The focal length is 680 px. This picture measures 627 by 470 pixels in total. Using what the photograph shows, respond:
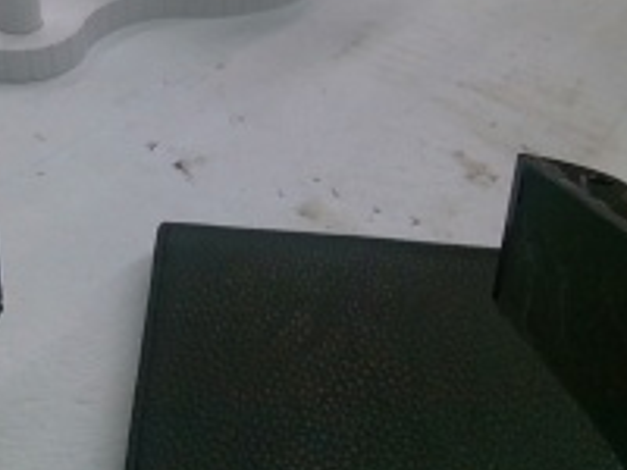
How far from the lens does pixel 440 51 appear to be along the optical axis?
0.354 metres

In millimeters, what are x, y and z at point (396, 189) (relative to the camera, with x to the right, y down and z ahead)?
(30, -18, 269)

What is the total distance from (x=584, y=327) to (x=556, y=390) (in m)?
0.104

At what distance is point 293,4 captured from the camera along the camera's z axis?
1.206 feet

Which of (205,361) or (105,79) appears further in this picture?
(105,79)

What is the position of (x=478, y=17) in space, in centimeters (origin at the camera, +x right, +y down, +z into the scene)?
(8.9, -12.1, 39.0)

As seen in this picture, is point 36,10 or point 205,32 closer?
point 36,10

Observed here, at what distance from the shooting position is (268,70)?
0.315 metres

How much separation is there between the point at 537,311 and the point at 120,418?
0.116 metres

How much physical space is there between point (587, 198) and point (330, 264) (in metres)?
0.117

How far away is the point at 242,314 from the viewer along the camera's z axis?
18.9cm

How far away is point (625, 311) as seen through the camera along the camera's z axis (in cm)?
8.9

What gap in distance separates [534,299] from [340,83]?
0.738ft

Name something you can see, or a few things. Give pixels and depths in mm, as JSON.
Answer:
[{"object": "case", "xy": [340, 393], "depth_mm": 179}]

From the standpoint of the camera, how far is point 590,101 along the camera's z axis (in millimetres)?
341

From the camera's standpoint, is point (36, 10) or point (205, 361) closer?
point (205, 361)

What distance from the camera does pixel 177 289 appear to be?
0.191 m

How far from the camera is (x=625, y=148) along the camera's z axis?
1.037ft
